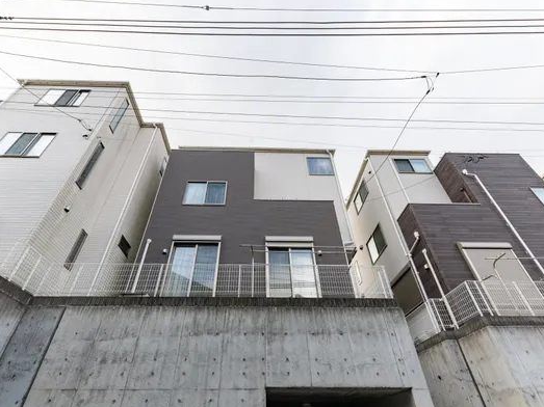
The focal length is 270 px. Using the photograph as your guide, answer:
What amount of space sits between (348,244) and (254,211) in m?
3.27

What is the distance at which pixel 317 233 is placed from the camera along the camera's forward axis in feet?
28.6

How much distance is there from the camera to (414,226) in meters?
9.72

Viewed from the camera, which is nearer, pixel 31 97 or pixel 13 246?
pixel 13 246

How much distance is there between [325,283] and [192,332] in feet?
11.8

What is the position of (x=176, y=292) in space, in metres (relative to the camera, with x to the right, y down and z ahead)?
(-2.54, 2.34, 7.12)

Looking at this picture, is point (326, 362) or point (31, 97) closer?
point (326, 362)

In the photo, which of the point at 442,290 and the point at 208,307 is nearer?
the point at 208,307

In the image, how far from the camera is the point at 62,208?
7.38m

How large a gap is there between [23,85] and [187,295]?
10935 millimetres

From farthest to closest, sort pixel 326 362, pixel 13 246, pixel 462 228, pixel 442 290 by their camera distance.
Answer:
pixel 462 228 → pixel 442 290 → pixel 13 246 → pixel 326 362

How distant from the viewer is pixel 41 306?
538cm

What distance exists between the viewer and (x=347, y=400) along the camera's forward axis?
6142mm

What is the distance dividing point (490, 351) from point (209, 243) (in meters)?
7.07

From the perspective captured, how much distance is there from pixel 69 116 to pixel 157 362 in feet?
29.8

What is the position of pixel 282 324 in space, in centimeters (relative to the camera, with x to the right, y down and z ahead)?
(19, 239, 546)

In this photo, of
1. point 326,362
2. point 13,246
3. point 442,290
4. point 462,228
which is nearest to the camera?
point 326,362

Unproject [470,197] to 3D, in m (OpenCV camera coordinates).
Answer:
(7.54, -0.23, 10.71)

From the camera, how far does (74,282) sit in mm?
6348

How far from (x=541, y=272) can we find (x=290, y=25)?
1016cm

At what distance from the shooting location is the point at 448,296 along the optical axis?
7.60m

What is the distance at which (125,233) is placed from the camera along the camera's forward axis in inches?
367

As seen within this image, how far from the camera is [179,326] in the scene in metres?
5.28
